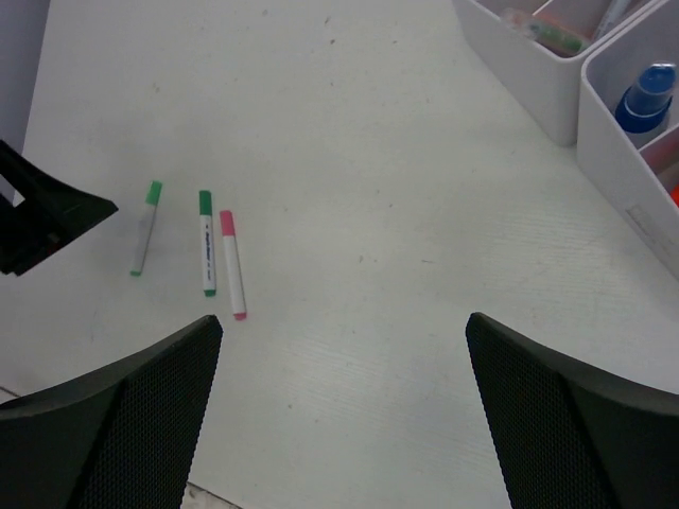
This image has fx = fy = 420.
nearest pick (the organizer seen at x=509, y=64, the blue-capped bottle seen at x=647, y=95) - the blue-capped bottle
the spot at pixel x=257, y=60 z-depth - 18.8 inches
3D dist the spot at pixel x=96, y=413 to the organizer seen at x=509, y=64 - 12.6 inches
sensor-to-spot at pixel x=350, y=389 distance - 15.1 inches
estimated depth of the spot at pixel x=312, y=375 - 15.8 inches
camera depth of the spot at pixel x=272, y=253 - 17.3 inches
